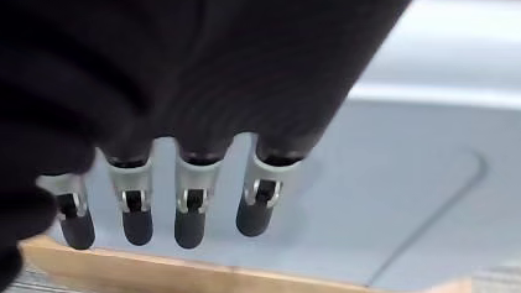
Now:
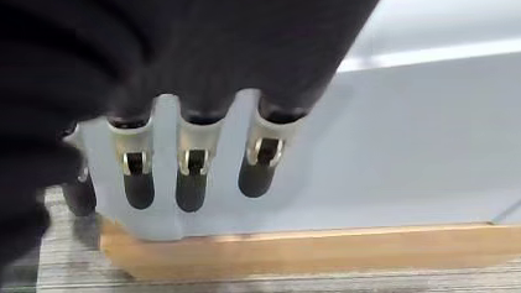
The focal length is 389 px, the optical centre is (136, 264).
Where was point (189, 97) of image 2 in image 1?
on the gripper
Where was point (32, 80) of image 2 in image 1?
on the gripper
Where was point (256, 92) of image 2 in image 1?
on the gripper
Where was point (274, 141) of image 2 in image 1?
on the gripper
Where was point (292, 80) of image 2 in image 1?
on the gripper
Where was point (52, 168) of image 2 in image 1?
on the gripper
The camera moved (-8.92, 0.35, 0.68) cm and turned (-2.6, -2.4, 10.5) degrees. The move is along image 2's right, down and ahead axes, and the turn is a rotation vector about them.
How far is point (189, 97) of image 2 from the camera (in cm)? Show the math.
Same point in image 1: it moves with the camera, so can't triangulate
Depth ≈ 9.8 cm
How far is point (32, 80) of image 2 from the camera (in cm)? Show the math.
Same point in image 1: it moves with the camera, so can't triangulate
Depth ≈ 5.2 cm
